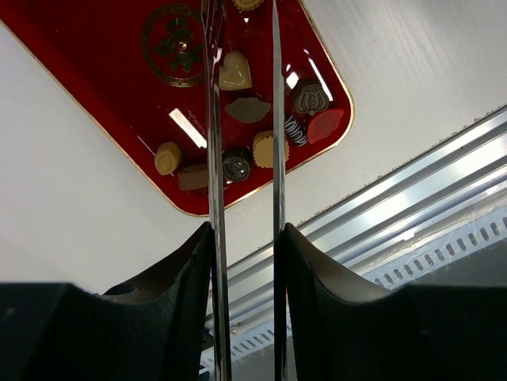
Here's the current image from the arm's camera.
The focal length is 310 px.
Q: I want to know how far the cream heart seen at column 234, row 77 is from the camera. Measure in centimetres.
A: 21.8cm
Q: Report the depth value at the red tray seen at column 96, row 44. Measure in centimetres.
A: 22.1cm
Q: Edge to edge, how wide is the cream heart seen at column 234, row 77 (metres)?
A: 0.021m
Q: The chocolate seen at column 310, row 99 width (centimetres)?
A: 2.6cm
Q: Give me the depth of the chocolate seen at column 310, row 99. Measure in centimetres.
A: 22.1cm
